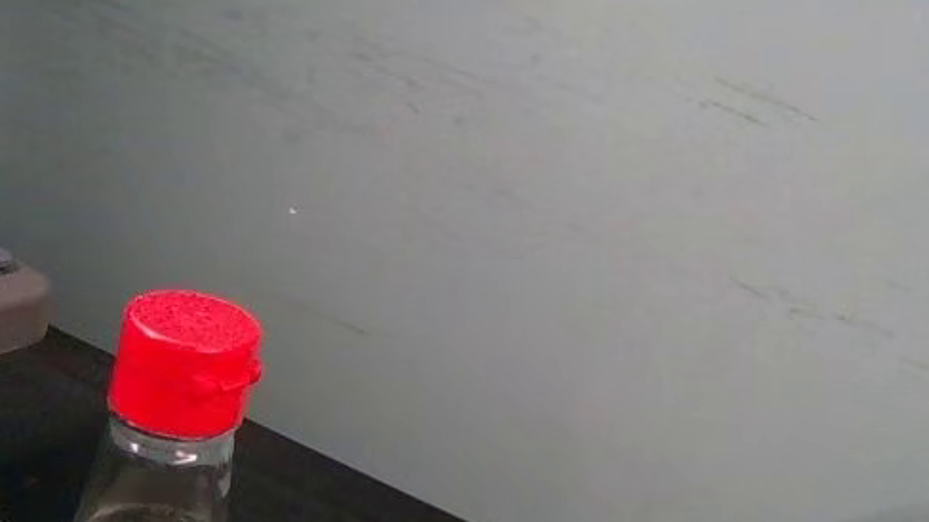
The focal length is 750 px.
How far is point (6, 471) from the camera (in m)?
0.349
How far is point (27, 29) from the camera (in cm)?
74.2
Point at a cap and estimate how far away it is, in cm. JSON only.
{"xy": [187, 368], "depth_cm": 15.4}
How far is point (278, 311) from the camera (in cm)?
76.8
